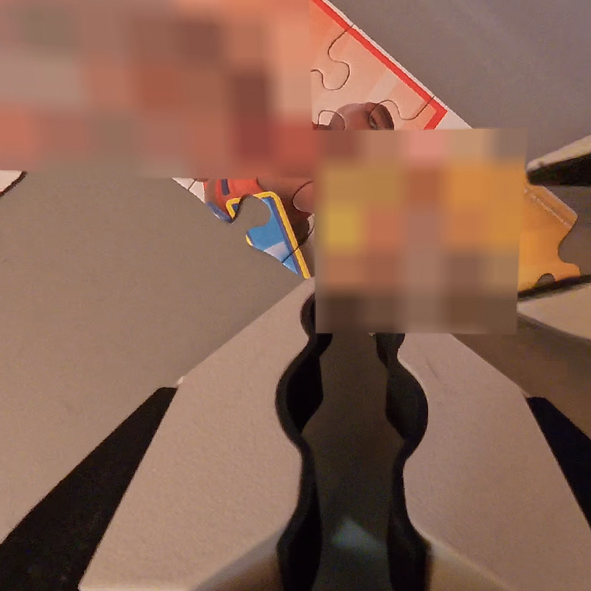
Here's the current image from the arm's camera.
The surface at <546, 435> is how far from the camera?
A. 14.0 cm
B. 4.6 cm
C. 8.0 cm
Answer:
C
how far the surface at <438, 512> from the surface at <253, 480>
A. 4.4 cm
B. 2.7 cm
Answer:
B
Say the depth of the surface at <253, 480>.
A. 7.8 cm
B. 3.9 cm
Answer:
A
Between the surface at <209, 339> and the surface at <269, 492>, what's the distance?
A. 4.0 cm
B. 7.7 cm
Answer:
B
I'm wondering how far the surface at <303, 533> is from the surface at <230, 255>.
A. 16.0 cm
B. 9.7 cm
Answer:
B
Is the surface at <209, 339> nearer to the camera than the surface at <269, 492>, or the other way round?
A. the surface at <269, 492>
B. the surface at <209, 339>
Answer:
A
